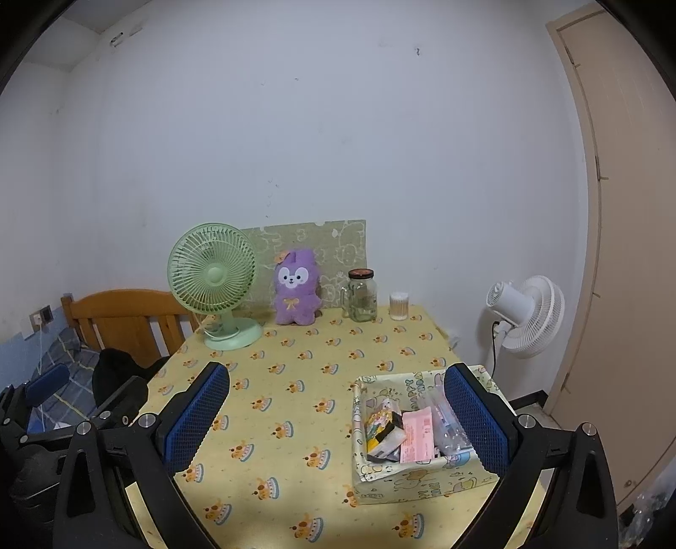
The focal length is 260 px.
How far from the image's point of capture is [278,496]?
0.818 ft

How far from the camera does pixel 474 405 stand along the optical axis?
75 millimetres

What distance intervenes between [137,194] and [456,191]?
1.114m

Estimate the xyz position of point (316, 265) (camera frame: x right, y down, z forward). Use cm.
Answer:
(-5.8, -7.4, 76.1)

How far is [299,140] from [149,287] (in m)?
0.745

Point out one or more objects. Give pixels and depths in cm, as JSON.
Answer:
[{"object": "white floor fan", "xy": [528, 317], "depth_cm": 65.2}]

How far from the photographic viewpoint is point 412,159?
70.6 cm

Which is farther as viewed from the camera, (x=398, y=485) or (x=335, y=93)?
(x=335, y=93)

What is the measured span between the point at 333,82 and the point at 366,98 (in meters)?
0.117

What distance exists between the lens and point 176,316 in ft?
2.711

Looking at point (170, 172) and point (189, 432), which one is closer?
point (189, 432)

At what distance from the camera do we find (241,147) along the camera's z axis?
679 mm

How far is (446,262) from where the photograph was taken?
808mm

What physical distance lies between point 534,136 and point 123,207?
1.601m

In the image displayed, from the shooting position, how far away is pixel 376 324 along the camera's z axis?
715 millimetres

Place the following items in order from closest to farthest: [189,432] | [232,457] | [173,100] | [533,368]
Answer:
[189,432] < [232,457] < [173,100] < [533,368]

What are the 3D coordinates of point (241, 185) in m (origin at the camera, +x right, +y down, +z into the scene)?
(-0.290, -0.325, 0.717)

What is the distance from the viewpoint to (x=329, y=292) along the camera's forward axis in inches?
32.79
